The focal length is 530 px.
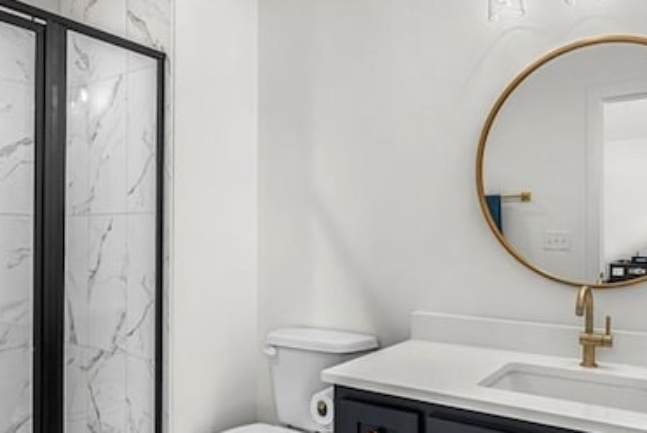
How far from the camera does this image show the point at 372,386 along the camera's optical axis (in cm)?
142

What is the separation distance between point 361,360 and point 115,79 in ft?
4.68

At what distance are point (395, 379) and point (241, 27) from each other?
173 cm

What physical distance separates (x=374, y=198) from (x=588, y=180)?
0.81 meters

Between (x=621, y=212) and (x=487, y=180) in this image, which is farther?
(x=487, y=180)

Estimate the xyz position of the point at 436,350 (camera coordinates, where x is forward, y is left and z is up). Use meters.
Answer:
(1.75, -0.39, -0.45)

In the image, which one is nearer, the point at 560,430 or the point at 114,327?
the point at 560,430

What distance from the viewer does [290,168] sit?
2365 millimetres

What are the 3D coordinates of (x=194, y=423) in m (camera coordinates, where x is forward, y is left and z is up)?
(2.19, 0.50, -0.82)

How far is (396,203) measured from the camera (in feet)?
6.66

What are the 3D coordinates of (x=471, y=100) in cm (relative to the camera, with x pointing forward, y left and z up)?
(185, -53, 41)

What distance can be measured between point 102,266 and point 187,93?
75cm

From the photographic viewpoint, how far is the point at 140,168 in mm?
2241

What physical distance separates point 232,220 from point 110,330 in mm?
634

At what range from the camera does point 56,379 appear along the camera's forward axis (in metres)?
1.95

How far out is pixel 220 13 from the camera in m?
2.39

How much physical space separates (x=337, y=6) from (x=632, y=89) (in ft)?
4.03

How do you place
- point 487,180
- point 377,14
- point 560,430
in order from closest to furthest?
point 560,430
point 487,180
point 377,14

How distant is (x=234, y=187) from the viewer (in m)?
2.40

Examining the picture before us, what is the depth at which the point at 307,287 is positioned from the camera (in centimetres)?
228

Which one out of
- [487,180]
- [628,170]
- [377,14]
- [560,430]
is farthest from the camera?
[377,14]

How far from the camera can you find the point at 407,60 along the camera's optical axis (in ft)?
6.63
